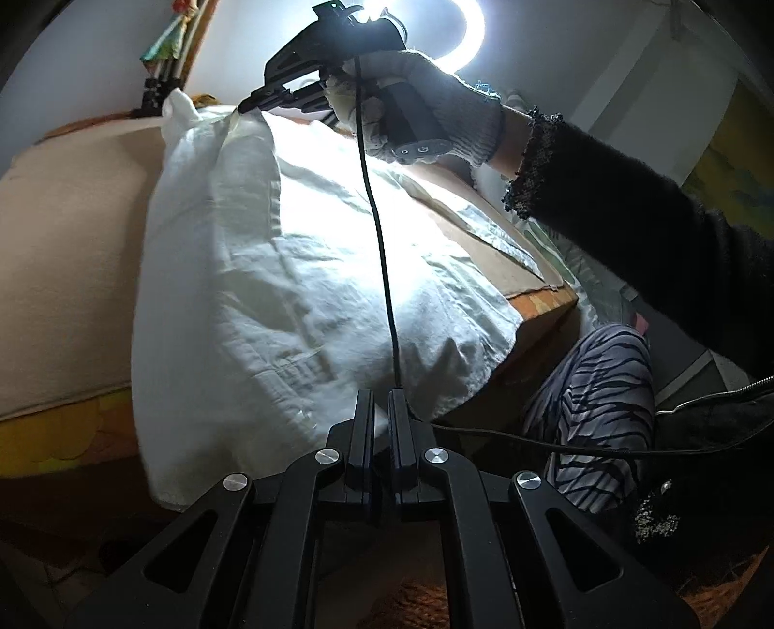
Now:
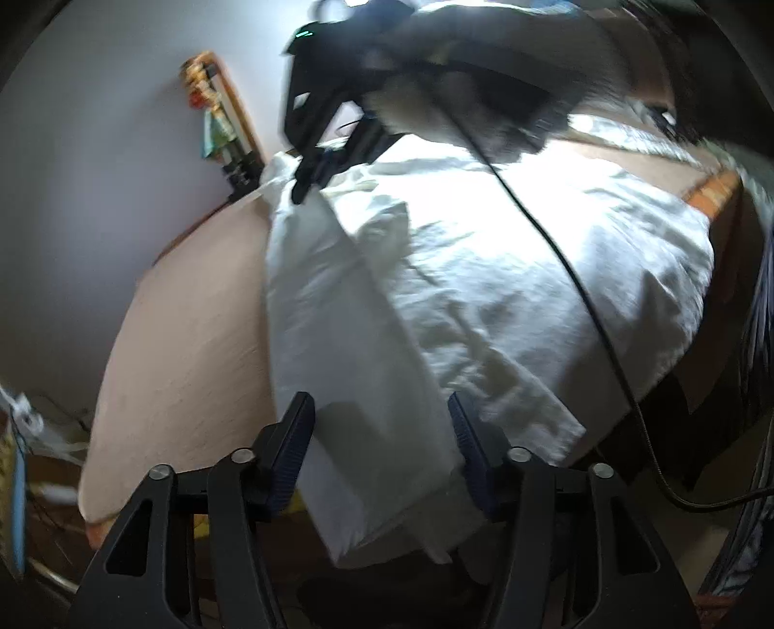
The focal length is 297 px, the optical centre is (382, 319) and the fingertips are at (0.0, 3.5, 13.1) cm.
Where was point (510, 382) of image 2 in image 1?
[332, 376]
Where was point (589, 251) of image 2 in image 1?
[412, 308]
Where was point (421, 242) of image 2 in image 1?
[287, 245]
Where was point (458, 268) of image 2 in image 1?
[309, 283]
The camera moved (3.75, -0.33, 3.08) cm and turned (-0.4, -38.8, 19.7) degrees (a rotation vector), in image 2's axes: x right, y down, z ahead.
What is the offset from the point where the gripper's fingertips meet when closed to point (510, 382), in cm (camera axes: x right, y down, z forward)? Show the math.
In image 1: (332, 376)
Lens distortion: too large to triangulate
Estimated depth ≈ 11.2 cm
Right of the camera ≈ 5.3 cm
Down from the camera ≈ 2.6 cm
Offset = (right, down, depth) - fingertips = (5.3, 2.6, 11.2) - (0.0, 3.5, 13.1) = (5.3, -0.9, -1.9) cm
Between the fingers? no
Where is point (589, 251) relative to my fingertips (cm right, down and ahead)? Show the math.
In image 1: (412, 308)
Lens distortion: too large to triangulate
Estimated depth ≈ 14.1 cm
Right of the camera ≈ 12.3 cm
Down from the camera ≈ -4.0 cm
Offset = (right, down, depth) - fingertips = (12.3, -4.0, 14.1) - (0.0, 3.5, 13.1) = (12.3, -7.5, 1.0) cm
Between the fingers? no
